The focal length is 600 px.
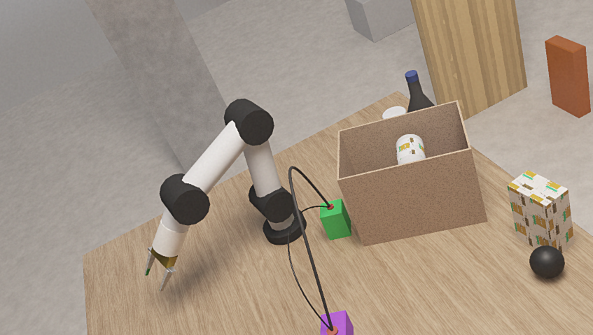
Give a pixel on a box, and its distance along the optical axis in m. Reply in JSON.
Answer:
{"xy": [541, 212], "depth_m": 1.189}

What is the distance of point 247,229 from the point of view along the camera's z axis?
66.56 inches

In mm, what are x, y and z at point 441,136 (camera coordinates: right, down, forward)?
(362, -79, 1494)

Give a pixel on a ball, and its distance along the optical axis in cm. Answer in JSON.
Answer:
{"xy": [547, 261], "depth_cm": 118.2}

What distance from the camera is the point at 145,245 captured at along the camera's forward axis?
1800 mm

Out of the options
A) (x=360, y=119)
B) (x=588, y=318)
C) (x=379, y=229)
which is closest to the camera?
(x=588, y=318)

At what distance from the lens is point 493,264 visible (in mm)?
1296

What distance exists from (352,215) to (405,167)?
0.185m

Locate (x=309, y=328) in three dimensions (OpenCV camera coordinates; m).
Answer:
(0.028, 0.360, 1.337)

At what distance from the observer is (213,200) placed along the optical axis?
6.108ft

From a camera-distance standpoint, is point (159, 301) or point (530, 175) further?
point (159, 301)

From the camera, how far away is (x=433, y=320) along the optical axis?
48.77 inches

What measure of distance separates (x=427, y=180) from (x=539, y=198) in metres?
0.245

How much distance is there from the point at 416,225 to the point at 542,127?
1517mm

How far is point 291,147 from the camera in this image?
1.939 metres

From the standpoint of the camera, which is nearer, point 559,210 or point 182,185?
point 559,210

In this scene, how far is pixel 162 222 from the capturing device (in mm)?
1389

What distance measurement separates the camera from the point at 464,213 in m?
1.387

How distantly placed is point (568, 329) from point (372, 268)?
1.456ft
